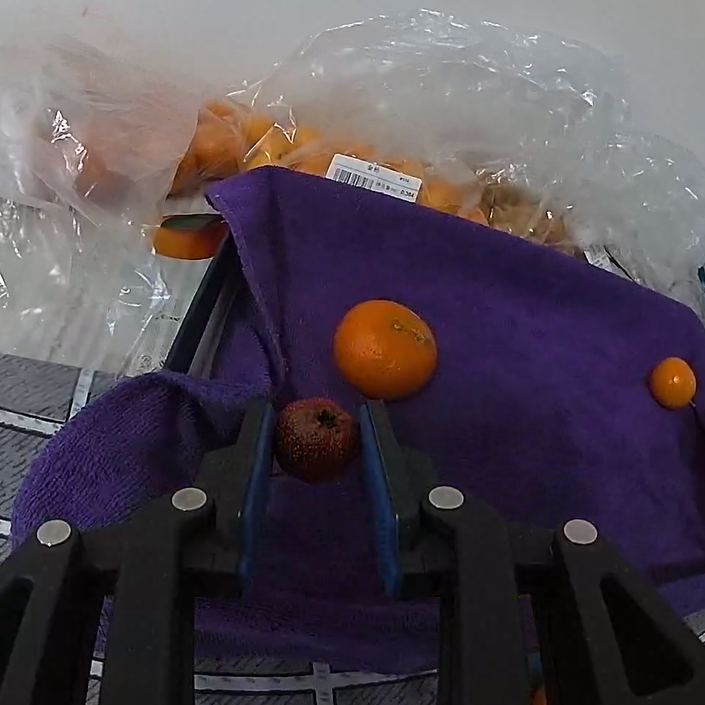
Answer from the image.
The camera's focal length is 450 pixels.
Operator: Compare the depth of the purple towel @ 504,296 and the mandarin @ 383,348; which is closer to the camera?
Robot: That's the mandarin.
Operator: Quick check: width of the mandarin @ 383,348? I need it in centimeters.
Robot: Roughly 4.1 centimeters.
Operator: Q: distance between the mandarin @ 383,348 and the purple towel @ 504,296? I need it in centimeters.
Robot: 12.2 centimeters or so.
